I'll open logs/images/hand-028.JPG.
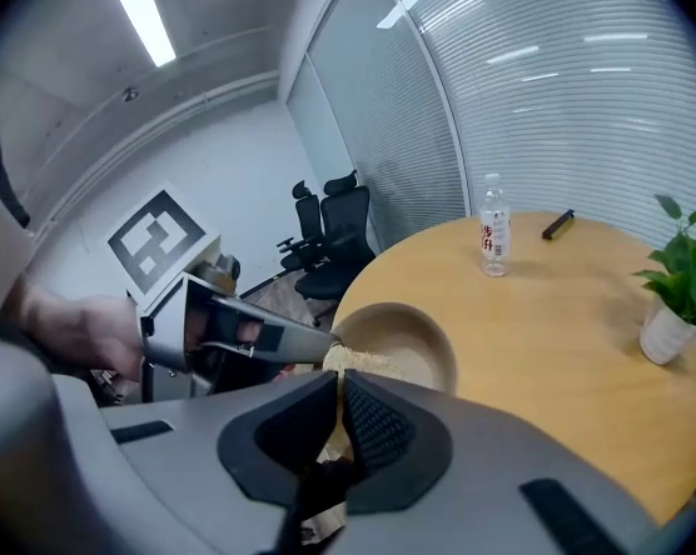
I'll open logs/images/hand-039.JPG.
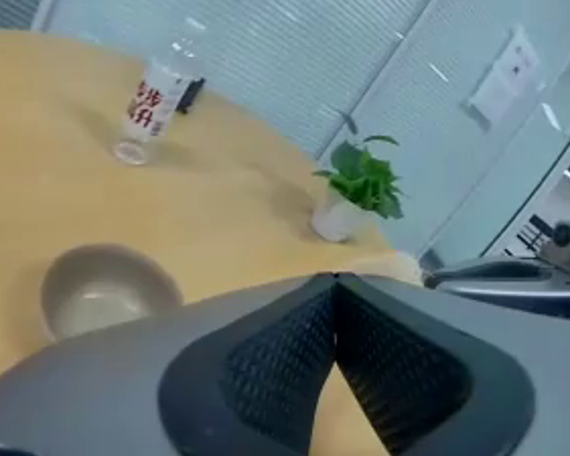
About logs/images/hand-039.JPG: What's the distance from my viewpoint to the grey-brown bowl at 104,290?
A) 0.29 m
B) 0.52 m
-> A)
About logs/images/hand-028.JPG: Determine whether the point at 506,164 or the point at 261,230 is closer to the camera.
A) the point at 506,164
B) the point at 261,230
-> A)
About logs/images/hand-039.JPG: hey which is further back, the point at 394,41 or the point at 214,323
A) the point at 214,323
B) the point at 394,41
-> B)
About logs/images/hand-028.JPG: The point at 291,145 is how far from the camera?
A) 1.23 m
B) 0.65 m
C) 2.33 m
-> C)
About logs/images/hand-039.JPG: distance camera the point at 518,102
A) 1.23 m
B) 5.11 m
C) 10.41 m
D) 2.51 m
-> A)
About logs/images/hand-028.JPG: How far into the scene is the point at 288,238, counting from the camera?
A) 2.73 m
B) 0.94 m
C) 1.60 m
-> A)
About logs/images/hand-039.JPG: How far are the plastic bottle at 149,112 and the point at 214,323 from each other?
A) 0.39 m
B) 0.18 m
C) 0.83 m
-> A)
